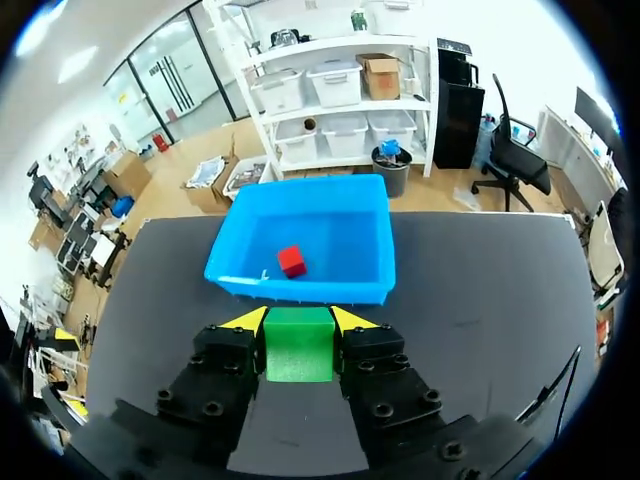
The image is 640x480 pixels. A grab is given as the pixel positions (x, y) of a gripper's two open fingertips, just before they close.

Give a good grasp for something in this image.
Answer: [[277, 271], [311, 258]]

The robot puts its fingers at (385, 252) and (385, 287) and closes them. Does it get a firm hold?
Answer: No

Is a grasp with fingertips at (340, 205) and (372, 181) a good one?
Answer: Yes

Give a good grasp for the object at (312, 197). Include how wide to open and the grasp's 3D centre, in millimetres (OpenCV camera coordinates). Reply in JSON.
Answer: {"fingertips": [[368, 225], [398, 224]], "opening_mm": 40, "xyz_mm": [97, -12, 262]}

